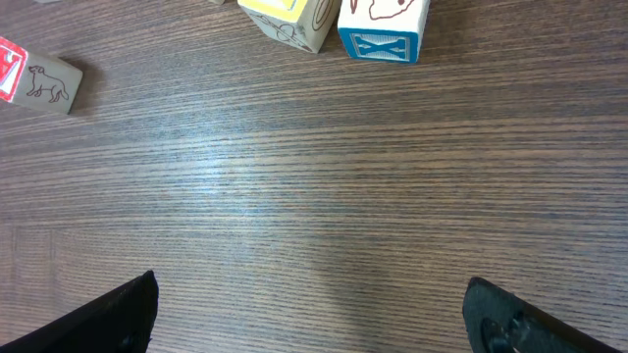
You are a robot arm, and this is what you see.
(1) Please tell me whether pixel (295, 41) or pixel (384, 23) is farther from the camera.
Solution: pixel (295, 41)
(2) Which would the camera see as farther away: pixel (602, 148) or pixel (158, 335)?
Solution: pixel (158, 335)
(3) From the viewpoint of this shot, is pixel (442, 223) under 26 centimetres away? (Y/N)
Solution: Y
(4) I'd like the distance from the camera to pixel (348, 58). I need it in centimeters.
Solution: approx. 14.7 centimetres
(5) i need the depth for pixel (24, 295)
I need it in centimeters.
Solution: approx. 20.3 centimetres
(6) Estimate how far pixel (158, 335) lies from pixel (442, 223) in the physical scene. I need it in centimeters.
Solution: approx. 15.8 centimetres
